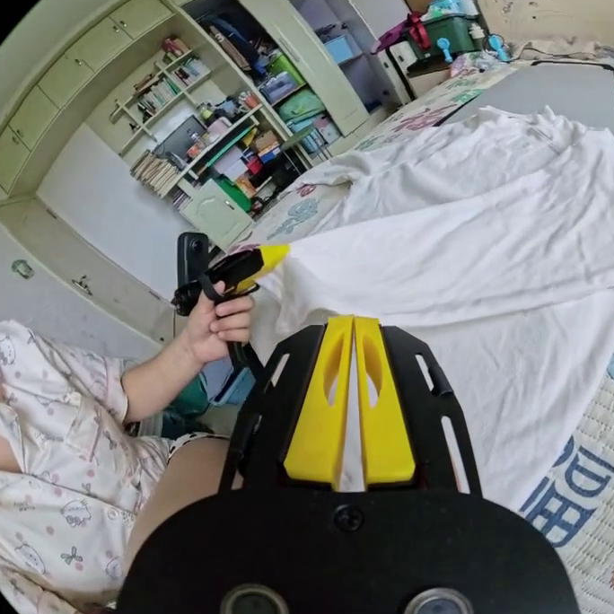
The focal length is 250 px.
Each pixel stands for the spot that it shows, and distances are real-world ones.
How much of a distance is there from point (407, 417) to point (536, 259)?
322mm

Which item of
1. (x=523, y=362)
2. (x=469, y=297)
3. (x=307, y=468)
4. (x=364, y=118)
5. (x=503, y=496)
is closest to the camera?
(x=307, y=468)

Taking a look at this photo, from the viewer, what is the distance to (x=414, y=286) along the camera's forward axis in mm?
337

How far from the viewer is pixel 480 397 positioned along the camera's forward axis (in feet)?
0.693

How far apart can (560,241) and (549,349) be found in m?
0.157

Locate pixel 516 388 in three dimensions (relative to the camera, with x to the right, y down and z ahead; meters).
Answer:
(0.210, 0.080, 0.189)

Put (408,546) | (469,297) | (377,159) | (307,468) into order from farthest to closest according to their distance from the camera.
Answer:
(377,159)
(469,297)
(307,468)
(408,546)

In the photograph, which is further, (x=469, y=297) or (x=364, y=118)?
(x=364, y=118)

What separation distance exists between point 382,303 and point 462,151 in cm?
45.8

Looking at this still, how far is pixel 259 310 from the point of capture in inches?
22.78

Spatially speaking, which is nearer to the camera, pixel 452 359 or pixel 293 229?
pixel 452 359

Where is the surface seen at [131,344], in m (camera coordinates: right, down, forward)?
(-1.881, 0.353, 2.357)

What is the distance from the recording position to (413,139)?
637 mm

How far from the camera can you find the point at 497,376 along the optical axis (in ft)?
0.686

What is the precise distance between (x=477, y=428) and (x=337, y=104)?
3.526 meters

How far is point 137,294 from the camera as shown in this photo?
120.54 inches

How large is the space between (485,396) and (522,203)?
1.024 feet

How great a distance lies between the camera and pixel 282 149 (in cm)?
248.5

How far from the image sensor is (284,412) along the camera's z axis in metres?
0.074

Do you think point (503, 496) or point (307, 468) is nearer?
point (307, 468)

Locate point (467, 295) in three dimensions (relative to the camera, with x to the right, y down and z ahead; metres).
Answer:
(0.203, -0.017, 0.281)

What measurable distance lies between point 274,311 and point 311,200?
541mm

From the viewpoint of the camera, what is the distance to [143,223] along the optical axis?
9.564 feet
